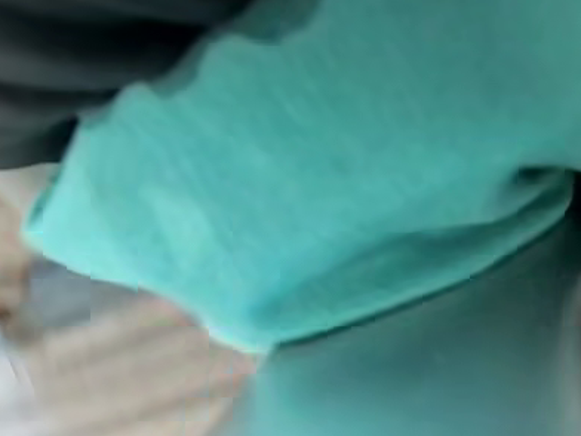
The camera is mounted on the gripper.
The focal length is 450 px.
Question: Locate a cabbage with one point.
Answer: I don't see a cabbage.

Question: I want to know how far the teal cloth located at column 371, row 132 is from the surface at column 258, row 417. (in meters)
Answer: 0.052 m

